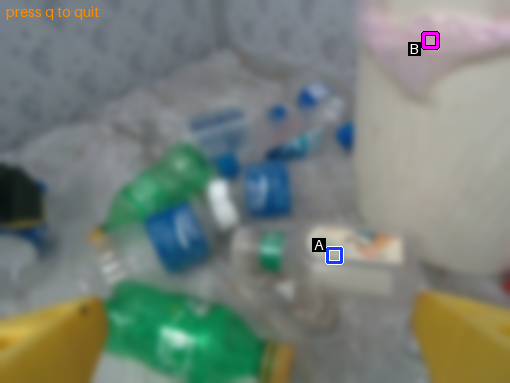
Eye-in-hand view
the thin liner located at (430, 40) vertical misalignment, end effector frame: 0.075 metres up
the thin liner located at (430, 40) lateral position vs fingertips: 0.098 metres right
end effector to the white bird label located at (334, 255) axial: 0.141 metres
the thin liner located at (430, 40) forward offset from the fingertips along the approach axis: 0.123 metres
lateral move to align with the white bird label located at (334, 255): 0.065 metres right
